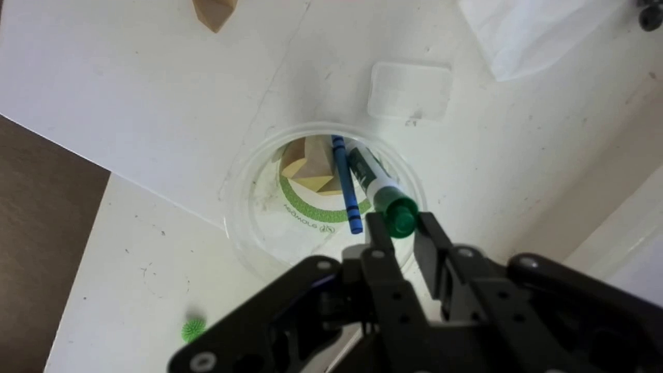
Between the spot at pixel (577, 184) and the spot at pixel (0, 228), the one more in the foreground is the spot at pixel (577, 184).
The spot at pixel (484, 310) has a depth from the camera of 9.3cm.
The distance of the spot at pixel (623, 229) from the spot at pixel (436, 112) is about 15.4cm.
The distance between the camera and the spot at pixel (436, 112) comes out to 26.9cm.
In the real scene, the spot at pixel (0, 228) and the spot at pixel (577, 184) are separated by 200.1cm, point to point.
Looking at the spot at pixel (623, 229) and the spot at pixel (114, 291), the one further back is the spot at pixel (114, 291).
